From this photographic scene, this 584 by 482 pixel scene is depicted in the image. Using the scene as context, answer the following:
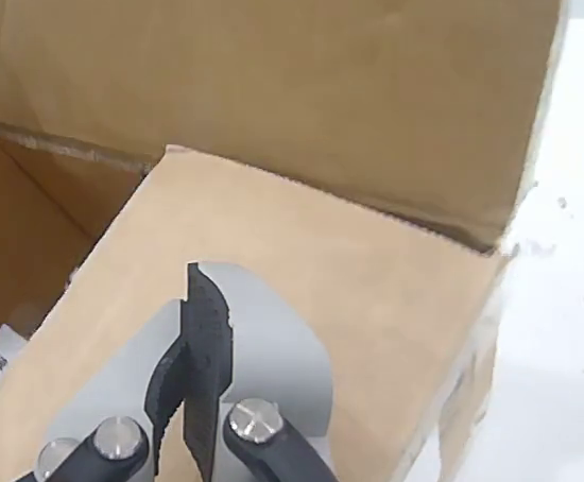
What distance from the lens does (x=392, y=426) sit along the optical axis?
0.13 m

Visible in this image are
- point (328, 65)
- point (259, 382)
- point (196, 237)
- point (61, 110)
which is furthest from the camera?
point (61, 110)

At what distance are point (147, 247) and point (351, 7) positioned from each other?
0.10 m

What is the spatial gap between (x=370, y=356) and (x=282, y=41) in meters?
0.10

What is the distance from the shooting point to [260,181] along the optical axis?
18.7 cm

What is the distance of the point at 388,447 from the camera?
0.411 feet

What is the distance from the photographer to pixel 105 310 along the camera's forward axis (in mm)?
171

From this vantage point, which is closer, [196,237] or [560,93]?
[196,237]

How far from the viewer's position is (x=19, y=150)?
0.29 meters

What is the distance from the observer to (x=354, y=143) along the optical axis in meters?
0.16

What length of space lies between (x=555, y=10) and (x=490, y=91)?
21 mm

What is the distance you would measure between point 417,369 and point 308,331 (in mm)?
47

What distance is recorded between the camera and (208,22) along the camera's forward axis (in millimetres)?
169

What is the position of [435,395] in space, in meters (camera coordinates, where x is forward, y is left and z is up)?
(0.132, -0.035, -0.039)

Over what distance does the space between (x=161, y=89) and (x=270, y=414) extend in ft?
0.50

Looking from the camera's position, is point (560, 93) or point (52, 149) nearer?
point (52, 149)

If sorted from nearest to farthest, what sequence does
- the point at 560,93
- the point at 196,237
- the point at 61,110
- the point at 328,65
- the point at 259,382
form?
1. the point at 259,382
2. the point at 328,65
3. the point at 196,237
4. the point at 61,110
5. the point at 560,93

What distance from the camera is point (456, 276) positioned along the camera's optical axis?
0.14 m

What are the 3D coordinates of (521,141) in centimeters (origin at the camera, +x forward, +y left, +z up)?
(13.7, -5.5, 2.4)

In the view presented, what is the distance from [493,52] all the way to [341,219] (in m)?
0.06

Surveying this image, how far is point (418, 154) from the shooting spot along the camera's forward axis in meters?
0.15

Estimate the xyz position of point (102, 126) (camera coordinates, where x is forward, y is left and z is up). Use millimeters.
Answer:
(233, 90, 54)

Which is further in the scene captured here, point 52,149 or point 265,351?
point 52,149
